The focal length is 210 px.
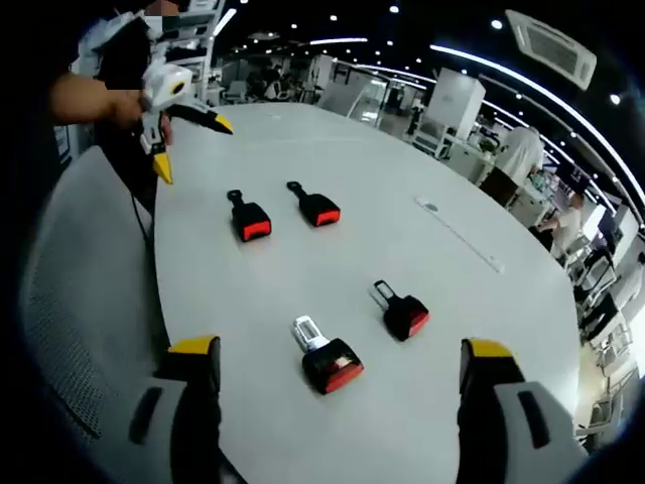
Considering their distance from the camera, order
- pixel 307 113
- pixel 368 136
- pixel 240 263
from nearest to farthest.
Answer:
pixel 240 263 < pixel 368 136 < pixel 307 113

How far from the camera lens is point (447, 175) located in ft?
2.672

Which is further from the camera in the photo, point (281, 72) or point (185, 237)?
point (281, 72)

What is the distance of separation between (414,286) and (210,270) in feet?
0.965

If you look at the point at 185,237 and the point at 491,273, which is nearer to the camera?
the point at 185,237

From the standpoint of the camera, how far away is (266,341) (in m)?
0.205

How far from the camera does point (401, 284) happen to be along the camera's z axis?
0.302m

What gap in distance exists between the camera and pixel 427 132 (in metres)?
2.425

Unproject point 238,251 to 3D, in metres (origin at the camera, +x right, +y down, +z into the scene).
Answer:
(-0.129, 0.007, 0.285)

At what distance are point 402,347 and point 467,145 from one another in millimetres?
3216

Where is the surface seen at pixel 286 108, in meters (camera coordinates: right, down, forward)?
(-0.302, -0.983, 1.264)

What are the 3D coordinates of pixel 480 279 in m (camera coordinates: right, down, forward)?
(0.305, 0.066, 0.349)

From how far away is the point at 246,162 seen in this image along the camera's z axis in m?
0.498

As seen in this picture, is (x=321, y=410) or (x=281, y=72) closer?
(x=321, y=410)

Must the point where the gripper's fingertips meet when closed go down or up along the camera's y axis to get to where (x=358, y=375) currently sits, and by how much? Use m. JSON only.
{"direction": "down", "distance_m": 0.075}

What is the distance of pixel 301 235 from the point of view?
33.6cm

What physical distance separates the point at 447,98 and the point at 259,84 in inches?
179.31

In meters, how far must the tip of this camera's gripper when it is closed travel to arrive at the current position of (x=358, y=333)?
0.119

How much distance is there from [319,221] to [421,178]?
51.2 cm

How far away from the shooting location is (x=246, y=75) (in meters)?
3.677

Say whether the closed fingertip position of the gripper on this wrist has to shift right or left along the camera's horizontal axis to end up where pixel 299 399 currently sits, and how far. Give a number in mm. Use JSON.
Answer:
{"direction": "left", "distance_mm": 32}

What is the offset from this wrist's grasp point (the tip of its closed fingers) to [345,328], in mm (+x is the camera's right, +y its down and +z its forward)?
(15, 33, 110)

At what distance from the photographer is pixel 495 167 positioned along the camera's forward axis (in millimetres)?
2047

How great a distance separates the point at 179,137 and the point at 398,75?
22.189 ft

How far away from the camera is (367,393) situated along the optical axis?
0.594 feet

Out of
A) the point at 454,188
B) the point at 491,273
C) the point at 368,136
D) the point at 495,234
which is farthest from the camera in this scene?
the point at 368,136

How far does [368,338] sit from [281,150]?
58.0 centimetres
